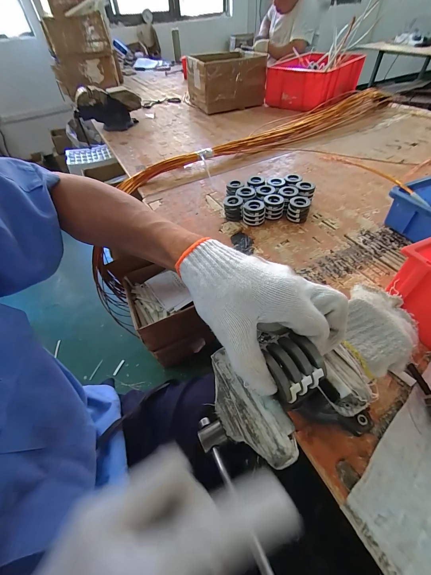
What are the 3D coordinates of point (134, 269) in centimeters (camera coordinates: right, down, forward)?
(-36.7, -8.3, 109.0)

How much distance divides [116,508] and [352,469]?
0.25 meters

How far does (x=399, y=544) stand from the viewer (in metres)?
0.23

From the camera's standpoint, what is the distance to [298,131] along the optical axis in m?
0.94

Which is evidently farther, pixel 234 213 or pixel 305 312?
pixel 234 213

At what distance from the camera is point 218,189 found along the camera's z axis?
702mm

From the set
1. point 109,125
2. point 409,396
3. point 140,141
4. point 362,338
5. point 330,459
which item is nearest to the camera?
point 362,338

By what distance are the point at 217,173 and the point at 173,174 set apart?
0.14 metres

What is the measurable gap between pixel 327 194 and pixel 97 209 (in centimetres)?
60.3

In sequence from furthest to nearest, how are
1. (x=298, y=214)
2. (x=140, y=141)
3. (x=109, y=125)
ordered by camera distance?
(x=109, y=125) → (x=140, y=141) → (x=298, y=214)

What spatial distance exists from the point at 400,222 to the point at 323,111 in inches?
30.10

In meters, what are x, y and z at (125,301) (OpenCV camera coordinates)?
(-0.435, 0.066, 1.167)

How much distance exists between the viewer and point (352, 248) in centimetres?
51.0

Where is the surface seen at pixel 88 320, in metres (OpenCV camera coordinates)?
(-0.766, 0.198, 1.456)

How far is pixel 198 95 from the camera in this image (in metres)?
1.25

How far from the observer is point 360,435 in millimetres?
291

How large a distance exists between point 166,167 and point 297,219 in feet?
1.53

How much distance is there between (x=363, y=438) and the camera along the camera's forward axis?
0.29 m

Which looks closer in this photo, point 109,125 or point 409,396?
point 409,396

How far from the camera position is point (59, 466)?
0.909ft

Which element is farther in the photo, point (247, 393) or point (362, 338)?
point (362, 338)

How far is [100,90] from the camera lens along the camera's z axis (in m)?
1.07

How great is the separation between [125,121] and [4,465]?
1.38 metres
